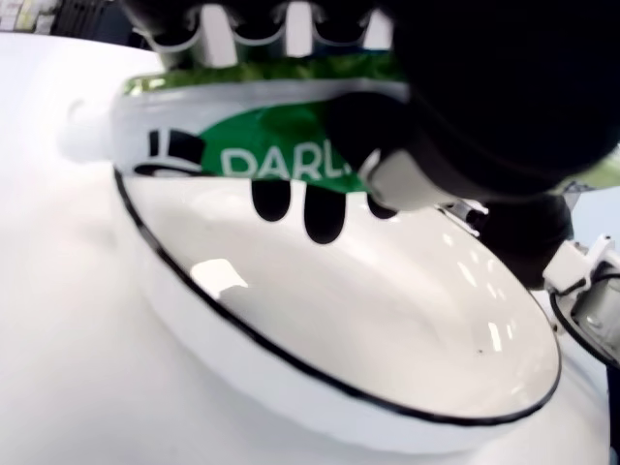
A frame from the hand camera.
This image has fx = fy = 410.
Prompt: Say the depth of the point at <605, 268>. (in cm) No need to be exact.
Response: Roughly 21 cm from the viewpoint.

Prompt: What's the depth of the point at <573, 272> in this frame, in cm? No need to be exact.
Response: Roughly 21 cm from the viewpoint.

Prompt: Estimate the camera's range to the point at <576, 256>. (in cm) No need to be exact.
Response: 21 cm.

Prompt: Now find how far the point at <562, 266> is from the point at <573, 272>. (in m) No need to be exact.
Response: Close to 0.01 m.

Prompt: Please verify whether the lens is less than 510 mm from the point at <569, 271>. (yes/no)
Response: Yes

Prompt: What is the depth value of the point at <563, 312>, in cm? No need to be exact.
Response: Approximately 22 cm.

